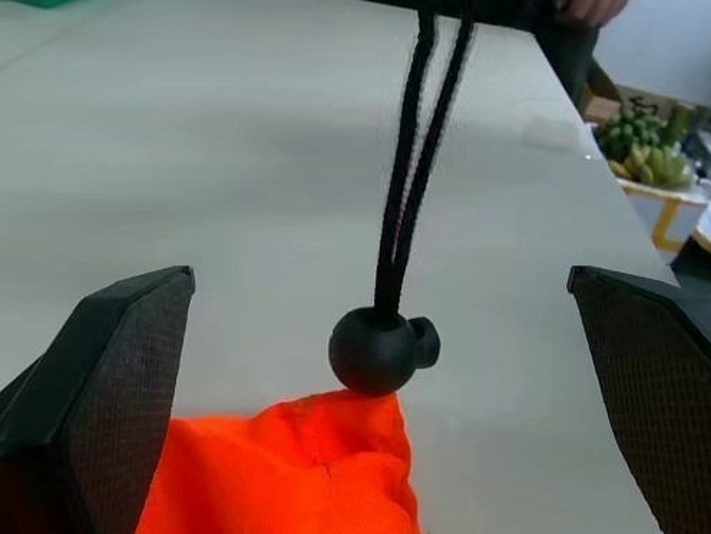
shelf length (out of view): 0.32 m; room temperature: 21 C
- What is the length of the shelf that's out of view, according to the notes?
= 0.32 m
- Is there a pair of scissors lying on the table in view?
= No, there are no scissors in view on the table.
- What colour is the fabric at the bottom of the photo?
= Bright orange-red
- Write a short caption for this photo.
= A looped cord with a round stopper hangs between two gripper fingers above a pale table, attached to a bright piece of fabric.
- Report the depth value at the spot at pixel 589,26. [cm] Leave out the unit.
= 69.7
